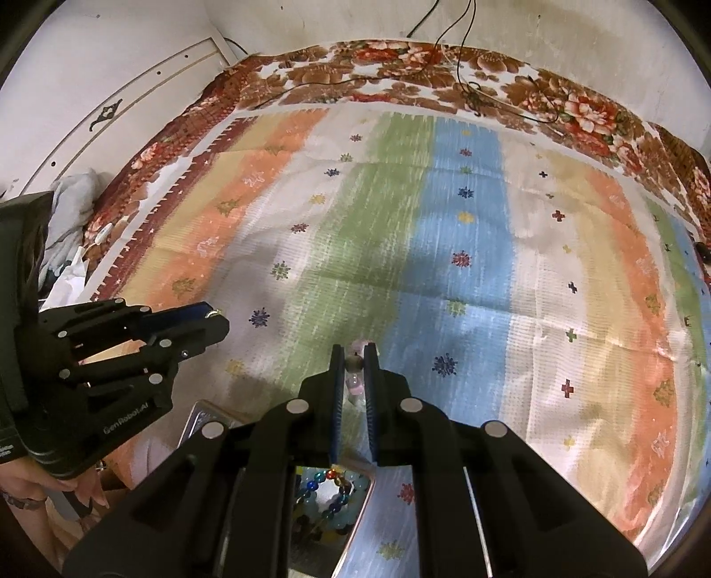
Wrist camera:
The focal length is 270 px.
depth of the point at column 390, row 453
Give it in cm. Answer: Around 6.6 cm
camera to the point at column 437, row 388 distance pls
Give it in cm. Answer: Around 22.2 cm
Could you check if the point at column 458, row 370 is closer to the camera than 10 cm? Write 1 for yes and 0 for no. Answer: 0
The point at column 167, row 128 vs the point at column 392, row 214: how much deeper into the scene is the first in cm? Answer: Around 28.3 cm
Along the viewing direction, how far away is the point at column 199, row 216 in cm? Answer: Around 36.8 cm
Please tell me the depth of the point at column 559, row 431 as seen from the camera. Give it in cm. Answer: Around 17.7 cm
